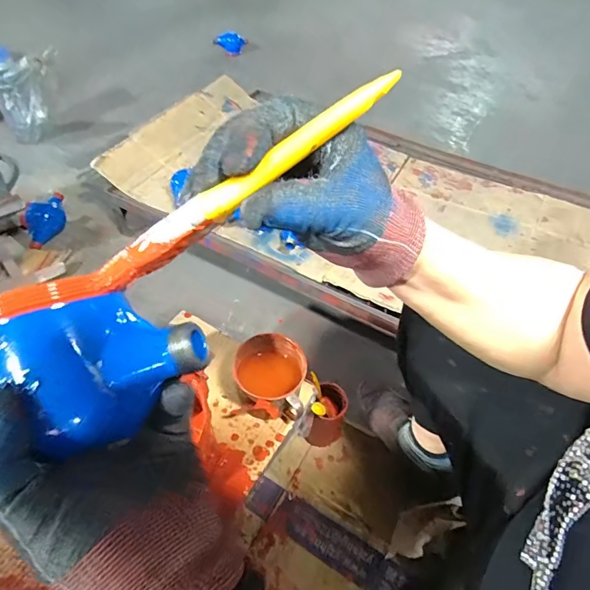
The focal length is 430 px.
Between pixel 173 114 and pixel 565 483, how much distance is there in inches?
51.99

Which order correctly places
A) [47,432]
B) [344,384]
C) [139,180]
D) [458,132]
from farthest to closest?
[458,132] > [139,180] > [344,384] > [47,432]

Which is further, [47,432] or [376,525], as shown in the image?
[376,525]

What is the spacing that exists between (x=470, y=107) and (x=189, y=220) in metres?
2.01

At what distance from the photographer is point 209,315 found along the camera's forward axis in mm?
1002

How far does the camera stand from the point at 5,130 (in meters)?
1.44

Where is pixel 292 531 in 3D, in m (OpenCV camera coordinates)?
(-0.004, 0.388, 0.700)

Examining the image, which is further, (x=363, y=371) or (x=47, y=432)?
(x=363, y=371)

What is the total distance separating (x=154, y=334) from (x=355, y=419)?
704 mm

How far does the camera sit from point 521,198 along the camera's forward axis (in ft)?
3.83

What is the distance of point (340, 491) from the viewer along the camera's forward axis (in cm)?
74.8

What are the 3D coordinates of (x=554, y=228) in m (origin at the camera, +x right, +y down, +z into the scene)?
(0.668, -0.171, 1.096)

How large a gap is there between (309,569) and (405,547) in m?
0.16

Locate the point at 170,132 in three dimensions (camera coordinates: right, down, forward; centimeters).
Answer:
(-35.8, -46.6, 122.1)

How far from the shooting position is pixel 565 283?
1.137ft

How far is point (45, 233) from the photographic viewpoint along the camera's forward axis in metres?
1.13

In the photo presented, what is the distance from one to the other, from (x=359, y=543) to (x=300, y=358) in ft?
1.16

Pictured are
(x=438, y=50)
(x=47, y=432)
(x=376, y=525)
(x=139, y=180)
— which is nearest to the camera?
(x=47, y=432)

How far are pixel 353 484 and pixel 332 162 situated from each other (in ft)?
2.21

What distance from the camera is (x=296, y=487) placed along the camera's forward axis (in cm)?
74.6

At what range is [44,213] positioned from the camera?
1119 millimetres

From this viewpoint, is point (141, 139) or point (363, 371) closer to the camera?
point (363, 371)

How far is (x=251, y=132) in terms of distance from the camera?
0.654 ft
